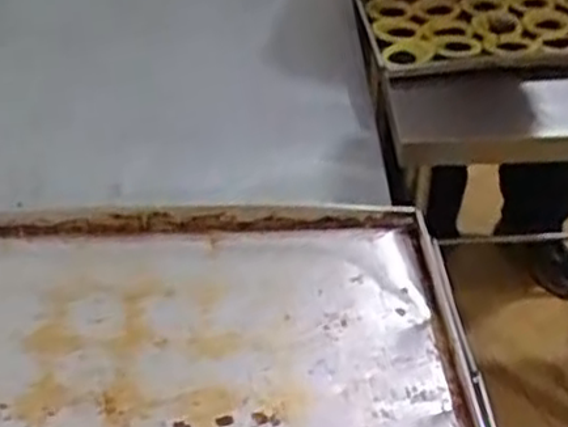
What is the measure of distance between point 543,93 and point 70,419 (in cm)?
73.1

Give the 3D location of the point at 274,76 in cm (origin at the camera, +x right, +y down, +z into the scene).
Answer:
(-1.8, -24.4, 153.3)

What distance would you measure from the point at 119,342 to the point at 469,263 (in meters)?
1.26

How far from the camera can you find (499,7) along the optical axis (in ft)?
4.34

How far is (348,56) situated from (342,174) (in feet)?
1.94

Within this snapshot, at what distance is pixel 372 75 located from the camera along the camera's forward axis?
1259mm

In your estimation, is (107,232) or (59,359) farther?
(107,232)

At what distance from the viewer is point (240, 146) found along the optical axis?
1522 millimetres

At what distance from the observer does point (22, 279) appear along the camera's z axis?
2.856ft

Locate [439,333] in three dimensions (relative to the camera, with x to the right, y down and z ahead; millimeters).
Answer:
(145, 113, 809)

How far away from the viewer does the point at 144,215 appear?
0.91 meters

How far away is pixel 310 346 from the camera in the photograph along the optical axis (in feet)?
2.62

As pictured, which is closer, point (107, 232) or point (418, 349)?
point (418, 349)

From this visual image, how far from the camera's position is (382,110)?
1.16 m

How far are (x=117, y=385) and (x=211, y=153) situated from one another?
785 mm

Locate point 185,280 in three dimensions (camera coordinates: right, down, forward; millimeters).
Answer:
(-100, 68, 861)

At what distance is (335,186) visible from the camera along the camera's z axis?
1120 mm

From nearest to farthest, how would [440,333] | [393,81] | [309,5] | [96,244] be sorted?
1. [440,333]
2. [96,244]
3. [393,81]
4. [309,5]

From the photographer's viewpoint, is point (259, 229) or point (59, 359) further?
point (259, 229)

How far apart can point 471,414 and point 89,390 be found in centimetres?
33.5

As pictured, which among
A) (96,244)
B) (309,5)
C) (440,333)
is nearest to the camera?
(440,333)

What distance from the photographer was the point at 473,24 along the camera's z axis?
126.6 centimetres

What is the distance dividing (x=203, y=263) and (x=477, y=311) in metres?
1.08
